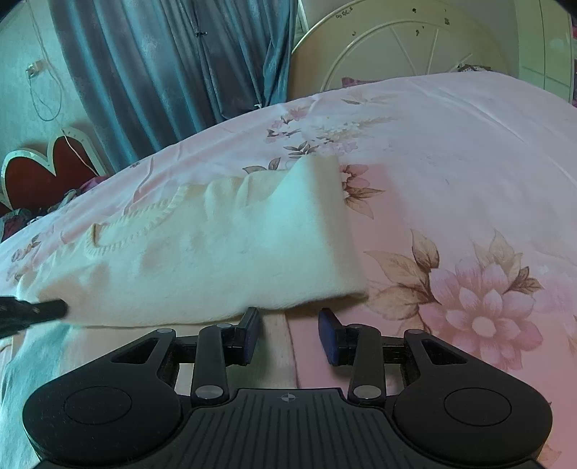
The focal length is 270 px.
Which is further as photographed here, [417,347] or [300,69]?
[300,69]

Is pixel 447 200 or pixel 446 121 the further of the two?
pixel 446 121

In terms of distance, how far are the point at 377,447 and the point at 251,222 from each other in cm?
20.0

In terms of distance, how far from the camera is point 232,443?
0.04m

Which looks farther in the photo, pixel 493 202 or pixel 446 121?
pixel 446 121

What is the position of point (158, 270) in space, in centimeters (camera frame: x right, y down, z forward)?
(-11.0, 1.8, 21.0)

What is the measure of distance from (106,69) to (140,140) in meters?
0.51

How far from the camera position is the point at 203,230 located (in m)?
0.23

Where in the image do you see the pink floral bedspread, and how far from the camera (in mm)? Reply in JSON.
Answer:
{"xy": [469, 162], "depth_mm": 218}

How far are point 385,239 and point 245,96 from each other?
1.42m

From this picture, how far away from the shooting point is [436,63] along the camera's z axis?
123.9 centimetres

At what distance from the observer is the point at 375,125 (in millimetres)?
316

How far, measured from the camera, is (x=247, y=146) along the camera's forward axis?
1.177ft

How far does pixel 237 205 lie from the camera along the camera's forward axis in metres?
0.25

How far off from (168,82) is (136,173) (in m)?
1.13

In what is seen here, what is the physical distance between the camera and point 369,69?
1271mm

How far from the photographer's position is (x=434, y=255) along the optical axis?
0.16m

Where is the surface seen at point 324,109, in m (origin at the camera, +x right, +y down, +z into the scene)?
(0.060, -0.226, 0.391)
